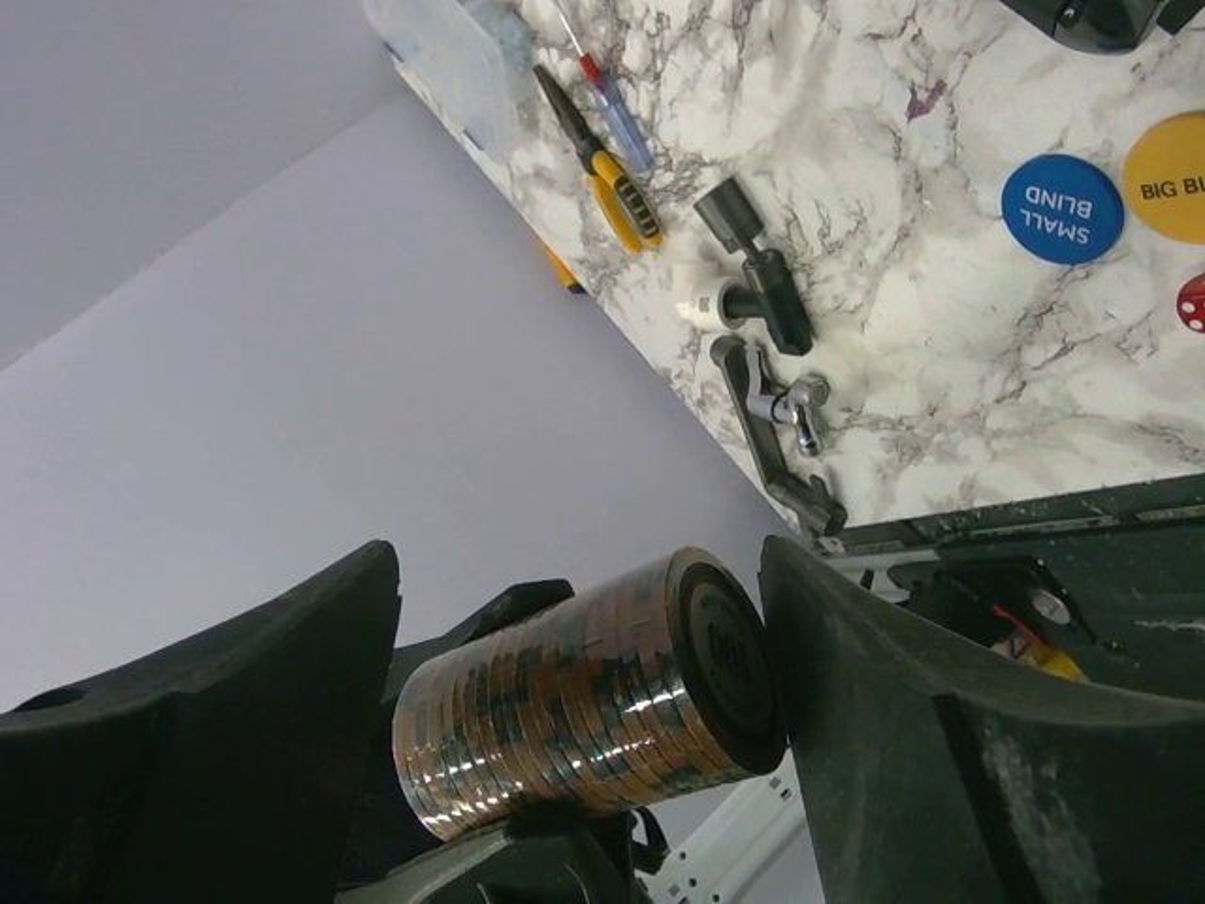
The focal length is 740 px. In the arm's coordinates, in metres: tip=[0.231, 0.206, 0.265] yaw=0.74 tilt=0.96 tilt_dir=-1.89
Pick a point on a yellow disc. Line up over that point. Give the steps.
Yellow disc: pixel (1164, 164)
Going straight down, the gripper lands at: (579, 554)
Error right in the picture ≈ 0.012 m
Error up in the picture ≈ -0.068 m (measured parallel to the ground, though from here the point appears above the landing spot)
Picture right, in the arm's axes = (cos(yaw), sin(yaw)) = (cos(0.74), sin(0.74)) = (0.738, 0.674)
Picture up, in the arm's axes = (-sin(yaw), cos(yaw)) = (-0.674, 0.738)
Move = error right × picture right + error up × picture up = 0.012 × (0.738, 0.674) + (-0.068) × (-0.674, 0.738) = (0.055, -0.042) m
Target = tip + move = (0.231, 0.206) + (0.055, -0.042) = (0.286, 0.164) m
Distance to move = √(0.055² + (-0.042)²) = 0.069 m
Lined up before moving (within 0.02 m)? 0.069 ≥ 0.02, so no
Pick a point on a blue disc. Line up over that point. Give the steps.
Blue disc: pixel (1064, 208)
Going straight down, the gripper lands at: (579, 554)
Error right in the picture ≈ -0.002 m
Error up in the picture ≈ -0.107 m (measured parallel to the ground, though from here the point appears above the landing spot)
Picture right, in the arm's axes = (cos(yaw), sin(yaw)) = (cos(0.74), sin(0.74)) = (0.738, 0.674)
Picture up, in the arm's axes = (-sin(yaw), cos(yaw)) = (-0.674, 0.738)
Move = error right × picture right + error up × picture up = -0.002 × (0.738, 0.674) + (-0.107) × (-0.674, 0.738) = (0.071, -0.080) m
Target = tip + move = (0.231, 0.206) + (0.071, -0.080) = (0.302, 0.126) m
Distance to move = √(0.071² + (-0.080)²) = 0.107 m
Lined up before moving (within 0.02 m)? 0.107 ≥ 0.02, so no
